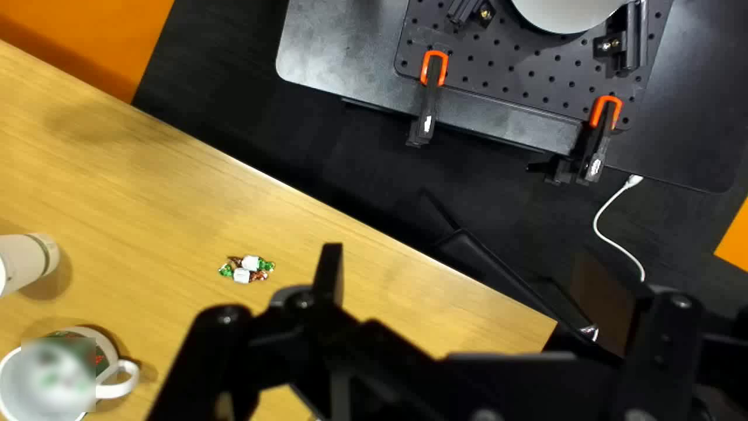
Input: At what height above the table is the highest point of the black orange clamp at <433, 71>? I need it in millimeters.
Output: ~36 millimetres.
